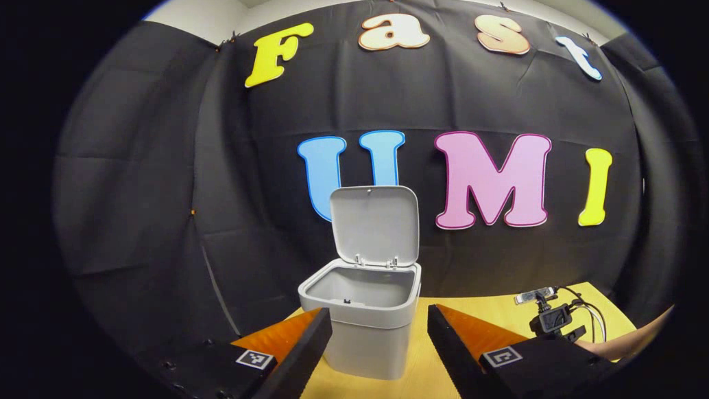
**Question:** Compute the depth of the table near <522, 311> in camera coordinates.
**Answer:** 48.5 centimeters.

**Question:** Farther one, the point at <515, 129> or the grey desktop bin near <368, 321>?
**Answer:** The point at <515, 129>.

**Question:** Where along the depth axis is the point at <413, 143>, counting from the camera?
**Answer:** 58.3 centimeters.

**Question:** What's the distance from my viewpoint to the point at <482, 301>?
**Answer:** 62.5 centimeters.

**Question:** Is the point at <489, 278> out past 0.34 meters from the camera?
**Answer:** Yes.

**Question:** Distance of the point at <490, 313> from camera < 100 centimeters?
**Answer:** Yes.

